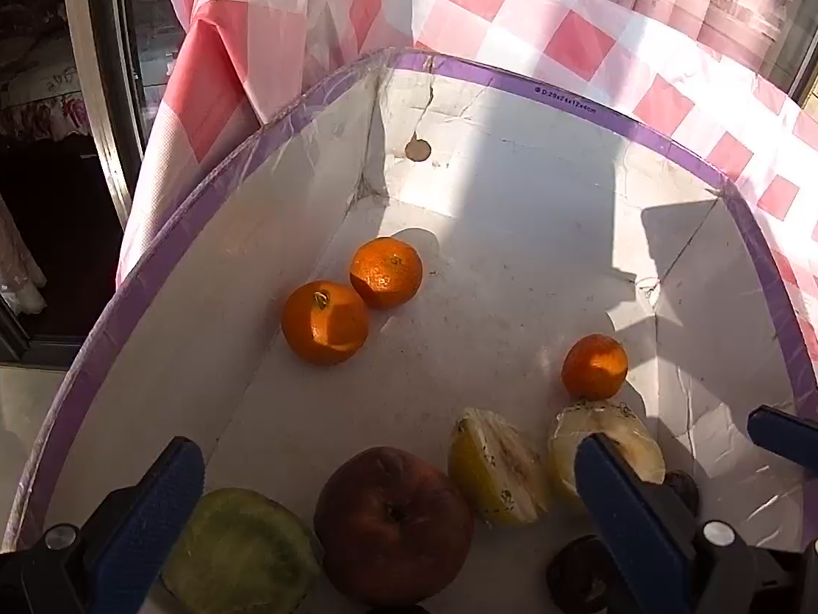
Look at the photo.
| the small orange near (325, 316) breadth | 43 millimetres. |
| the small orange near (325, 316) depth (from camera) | 220 millimetres. |
